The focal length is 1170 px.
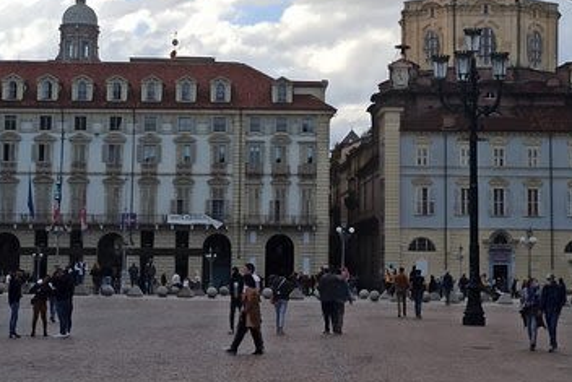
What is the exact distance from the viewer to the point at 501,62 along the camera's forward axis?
30200 mm

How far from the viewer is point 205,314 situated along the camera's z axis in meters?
40.6

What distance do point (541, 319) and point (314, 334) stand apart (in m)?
6.84

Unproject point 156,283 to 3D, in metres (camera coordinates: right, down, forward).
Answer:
(-8.70, 6.26, 79.53)

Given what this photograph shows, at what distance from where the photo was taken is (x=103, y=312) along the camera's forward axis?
41.2 metres

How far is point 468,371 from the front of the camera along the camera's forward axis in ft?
61.8

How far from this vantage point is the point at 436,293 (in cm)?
7227

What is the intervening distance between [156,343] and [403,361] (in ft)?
21.8

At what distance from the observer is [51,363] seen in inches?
799

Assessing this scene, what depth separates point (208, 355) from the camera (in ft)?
72.2

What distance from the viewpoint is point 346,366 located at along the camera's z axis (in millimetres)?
19523

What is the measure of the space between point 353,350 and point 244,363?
12.4 feet

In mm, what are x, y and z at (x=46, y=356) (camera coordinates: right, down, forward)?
(-4397, 3049, 21725)

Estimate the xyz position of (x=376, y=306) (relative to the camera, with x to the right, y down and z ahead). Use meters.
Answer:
(4.07, 5.21, 52.60)

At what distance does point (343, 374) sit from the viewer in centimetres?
1808
